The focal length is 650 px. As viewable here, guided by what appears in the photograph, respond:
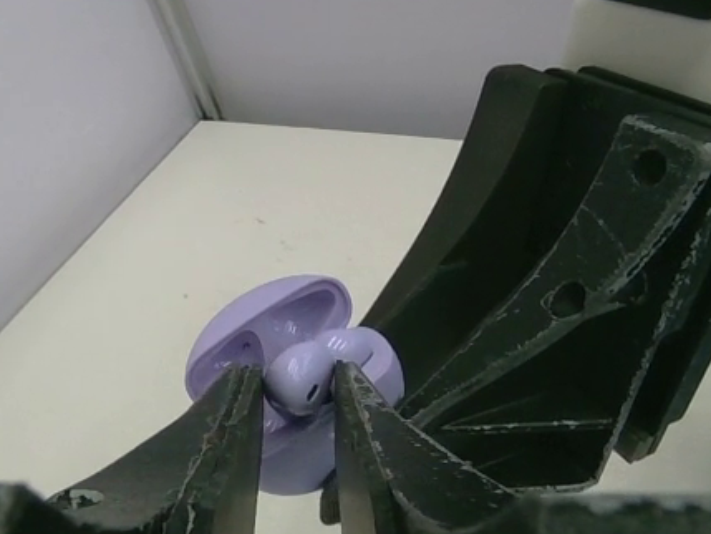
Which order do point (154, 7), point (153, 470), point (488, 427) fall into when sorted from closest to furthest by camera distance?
point (153, 470) → point (488, 427) → point (154, 7)

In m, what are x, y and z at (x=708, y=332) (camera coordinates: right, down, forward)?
(0.087, 0.016, 0.167)

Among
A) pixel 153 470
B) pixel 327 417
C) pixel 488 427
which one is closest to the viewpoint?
pixel 153 470

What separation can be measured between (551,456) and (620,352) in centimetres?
3.7

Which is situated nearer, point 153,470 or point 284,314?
point 153,470

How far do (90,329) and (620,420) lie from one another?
558mm

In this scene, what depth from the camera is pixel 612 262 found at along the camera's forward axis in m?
0.148

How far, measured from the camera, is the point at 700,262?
0.152 meters

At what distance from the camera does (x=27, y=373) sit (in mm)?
595

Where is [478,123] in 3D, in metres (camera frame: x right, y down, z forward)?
(0.034, -0.040, 0.186)

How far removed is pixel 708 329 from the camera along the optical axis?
0.543 feet

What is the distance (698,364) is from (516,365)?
2.07 inches

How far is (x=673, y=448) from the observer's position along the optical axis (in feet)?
1.401

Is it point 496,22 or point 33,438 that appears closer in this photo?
point 33,438

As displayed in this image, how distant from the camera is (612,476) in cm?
42.2

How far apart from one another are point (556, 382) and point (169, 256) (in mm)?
559

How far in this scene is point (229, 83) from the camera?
0.858 meters

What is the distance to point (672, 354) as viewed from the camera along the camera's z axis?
0.173 meters

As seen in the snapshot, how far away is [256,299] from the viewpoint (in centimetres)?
15.9

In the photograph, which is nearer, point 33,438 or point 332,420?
point 332,420

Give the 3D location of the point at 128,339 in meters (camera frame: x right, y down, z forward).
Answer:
(-0.216, 0.069, 0.600)

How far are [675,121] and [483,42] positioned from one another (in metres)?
0.556

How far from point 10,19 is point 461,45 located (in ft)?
1.493
